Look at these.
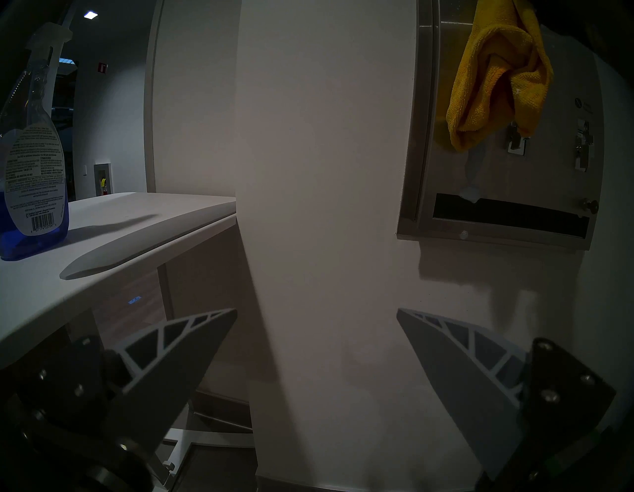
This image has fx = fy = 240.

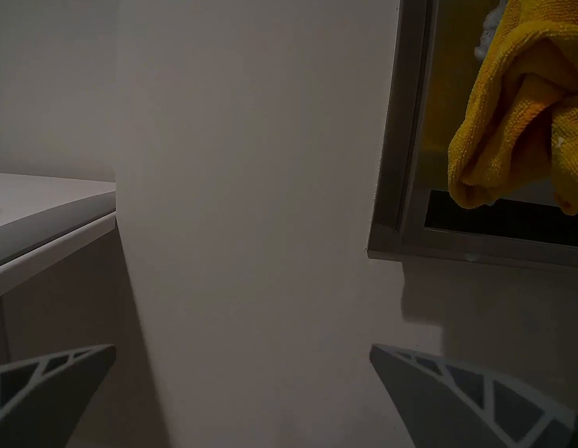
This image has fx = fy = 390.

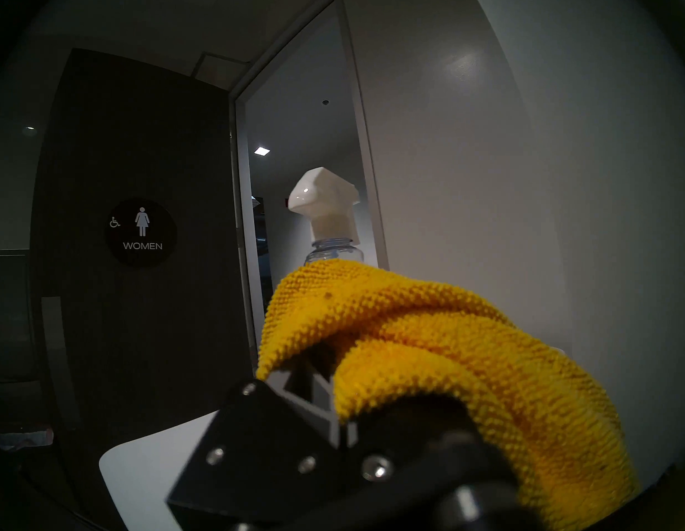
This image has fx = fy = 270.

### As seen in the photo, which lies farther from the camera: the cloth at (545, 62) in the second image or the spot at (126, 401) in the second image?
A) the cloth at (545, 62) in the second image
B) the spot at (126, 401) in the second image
B)

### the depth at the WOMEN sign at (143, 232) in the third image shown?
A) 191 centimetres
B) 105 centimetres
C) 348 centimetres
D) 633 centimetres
B)

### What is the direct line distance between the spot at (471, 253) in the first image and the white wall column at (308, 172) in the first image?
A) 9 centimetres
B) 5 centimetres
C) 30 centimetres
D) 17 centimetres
C)

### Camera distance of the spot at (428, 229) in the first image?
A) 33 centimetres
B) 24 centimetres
A)

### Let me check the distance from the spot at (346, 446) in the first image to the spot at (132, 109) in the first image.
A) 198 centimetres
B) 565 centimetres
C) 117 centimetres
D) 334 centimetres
D)

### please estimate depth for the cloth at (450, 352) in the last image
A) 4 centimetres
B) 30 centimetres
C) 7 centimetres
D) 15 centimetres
C)

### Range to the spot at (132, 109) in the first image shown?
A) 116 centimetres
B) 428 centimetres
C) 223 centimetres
C)

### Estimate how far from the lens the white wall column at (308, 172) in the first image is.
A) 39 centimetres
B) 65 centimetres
A)

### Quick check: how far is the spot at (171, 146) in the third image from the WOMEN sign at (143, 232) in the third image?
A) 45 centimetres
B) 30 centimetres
A)

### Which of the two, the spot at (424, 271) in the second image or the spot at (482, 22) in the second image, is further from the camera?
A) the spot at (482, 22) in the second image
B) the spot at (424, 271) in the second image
B)

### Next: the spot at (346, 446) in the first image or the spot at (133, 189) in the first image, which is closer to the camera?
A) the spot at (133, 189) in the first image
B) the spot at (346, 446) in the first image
B)

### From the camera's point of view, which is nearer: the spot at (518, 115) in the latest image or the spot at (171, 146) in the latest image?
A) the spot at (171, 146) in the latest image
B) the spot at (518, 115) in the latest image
B)

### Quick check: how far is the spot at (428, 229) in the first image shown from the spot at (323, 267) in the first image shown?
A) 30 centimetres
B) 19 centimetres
B)

